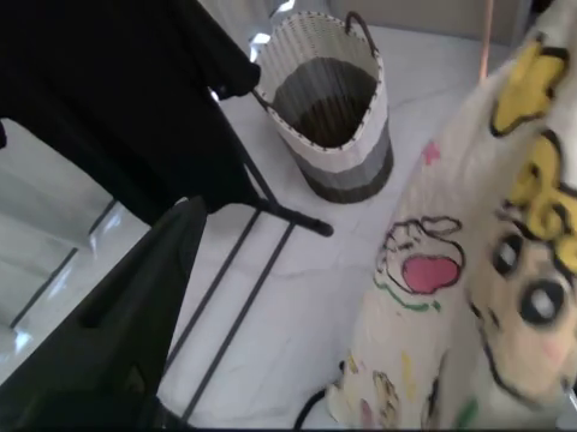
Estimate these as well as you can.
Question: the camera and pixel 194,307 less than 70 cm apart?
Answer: No.

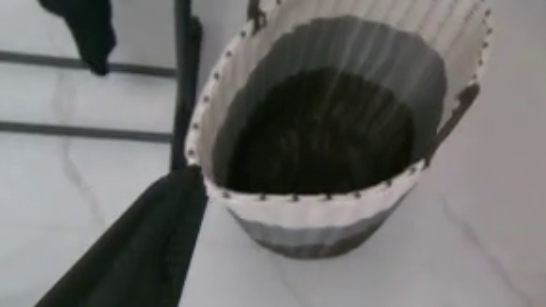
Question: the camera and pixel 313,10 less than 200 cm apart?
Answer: Yes.

